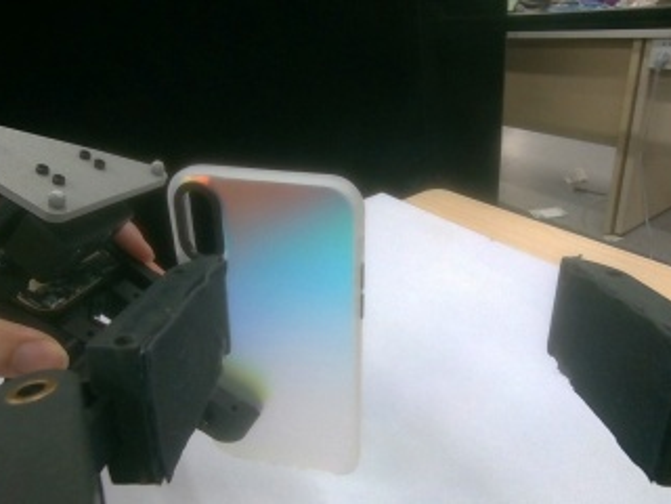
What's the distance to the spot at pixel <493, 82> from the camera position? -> 1309 mm
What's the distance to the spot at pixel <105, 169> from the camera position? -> 188 mm
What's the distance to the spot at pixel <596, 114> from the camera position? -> 1542 mm
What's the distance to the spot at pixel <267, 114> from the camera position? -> 1264 mm
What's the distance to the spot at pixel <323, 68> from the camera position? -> 1321 mm
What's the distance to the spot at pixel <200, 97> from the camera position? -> 1141 mm
